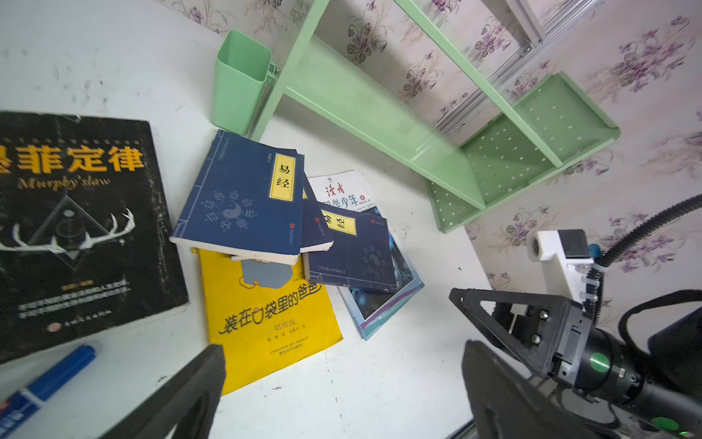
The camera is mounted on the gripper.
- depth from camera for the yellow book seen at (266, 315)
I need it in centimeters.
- Roughly 28.1 centimeters
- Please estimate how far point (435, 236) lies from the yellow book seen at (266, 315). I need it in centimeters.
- Roughly 46.4 centimeters
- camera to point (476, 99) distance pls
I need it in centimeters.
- Roughly 81.8 centimeters
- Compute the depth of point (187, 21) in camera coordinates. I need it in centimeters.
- Roughly 45.4 centimeters
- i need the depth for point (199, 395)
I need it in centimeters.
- Roughly 7.9 centimeters
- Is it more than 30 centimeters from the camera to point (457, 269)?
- Yep
